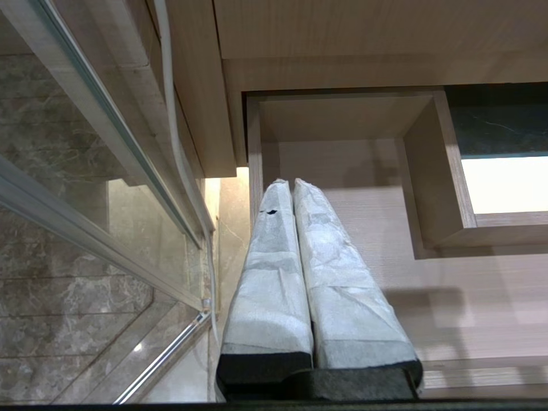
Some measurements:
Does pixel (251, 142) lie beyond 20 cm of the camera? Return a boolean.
true
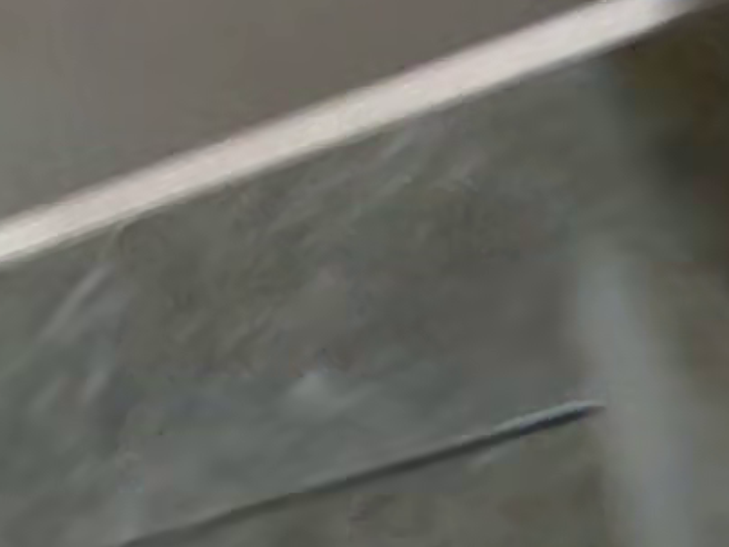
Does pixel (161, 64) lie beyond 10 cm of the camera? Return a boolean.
true
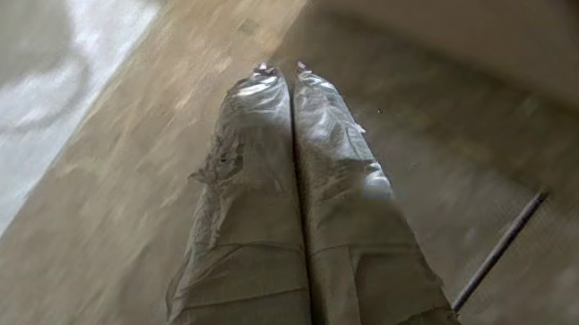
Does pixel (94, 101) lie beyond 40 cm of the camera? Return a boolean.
true
